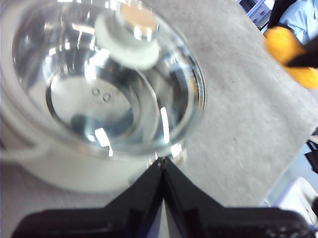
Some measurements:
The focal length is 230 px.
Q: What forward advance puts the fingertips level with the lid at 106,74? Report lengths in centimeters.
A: 25.9 cm.
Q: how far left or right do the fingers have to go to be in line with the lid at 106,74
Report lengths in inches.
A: Left 3.6 in.
